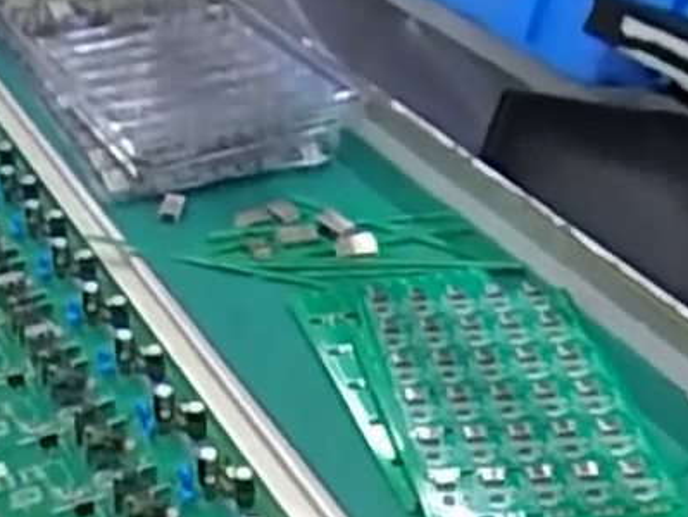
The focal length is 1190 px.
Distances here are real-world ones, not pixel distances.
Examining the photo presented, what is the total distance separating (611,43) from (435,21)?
0.366m

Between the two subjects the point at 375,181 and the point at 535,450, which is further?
the point at 375,181

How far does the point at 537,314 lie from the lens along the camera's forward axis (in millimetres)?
610

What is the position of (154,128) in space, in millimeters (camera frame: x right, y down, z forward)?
(-119, -82, 740)

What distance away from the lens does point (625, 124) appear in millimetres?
727

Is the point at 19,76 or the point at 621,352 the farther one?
the point at 19,76

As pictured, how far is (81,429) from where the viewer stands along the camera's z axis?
52.7cm

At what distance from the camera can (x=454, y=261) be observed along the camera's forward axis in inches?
26.15

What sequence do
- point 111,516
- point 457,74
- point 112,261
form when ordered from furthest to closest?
1. point 457,74
2. point 112,261
3. point 111,516

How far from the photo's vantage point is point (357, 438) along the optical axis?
543 mm

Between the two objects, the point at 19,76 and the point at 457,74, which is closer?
the point at 19,76

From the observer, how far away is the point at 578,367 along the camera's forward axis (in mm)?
576

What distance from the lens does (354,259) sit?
26.27 inches

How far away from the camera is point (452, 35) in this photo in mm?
996

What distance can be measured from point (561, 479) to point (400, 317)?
12.6 centimetres

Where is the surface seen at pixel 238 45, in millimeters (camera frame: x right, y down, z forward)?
(-74, -150, 833)

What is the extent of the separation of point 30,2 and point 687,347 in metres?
0.545

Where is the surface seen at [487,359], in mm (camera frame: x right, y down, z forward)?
(68, 48, 580)

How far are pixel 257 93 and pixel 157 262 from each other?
0.592 ft

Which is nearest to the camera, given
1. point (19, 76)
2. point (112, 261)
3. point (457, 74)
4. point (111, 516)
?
point (111, 516)

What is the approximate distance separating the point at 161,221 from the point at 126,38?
19.2 cm

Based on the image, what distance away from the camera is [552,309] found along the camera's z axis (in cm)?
62.0

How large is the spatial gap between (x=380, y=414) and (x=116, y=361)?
135 mm
